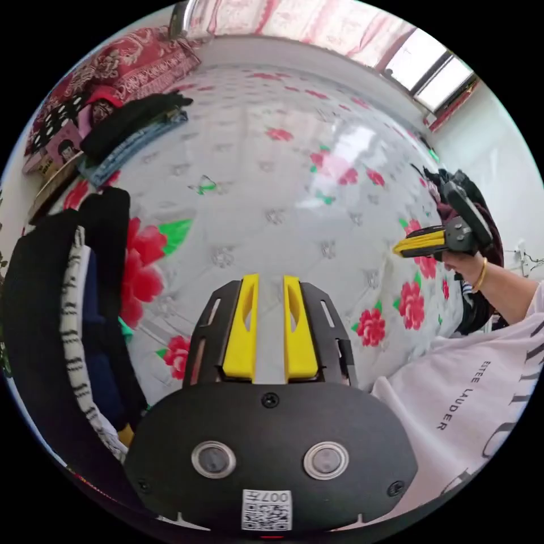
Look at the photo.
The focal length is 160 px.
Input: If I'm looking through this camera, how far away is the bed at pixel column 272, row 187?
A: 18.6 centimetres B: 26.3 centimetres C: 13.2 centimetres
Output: B
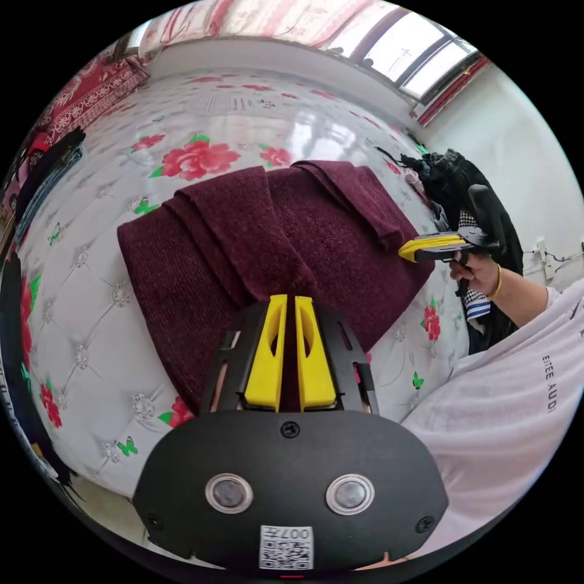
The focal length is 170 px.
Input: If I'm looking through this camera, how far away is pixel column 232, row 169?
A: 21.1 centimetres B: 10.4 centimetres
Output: A
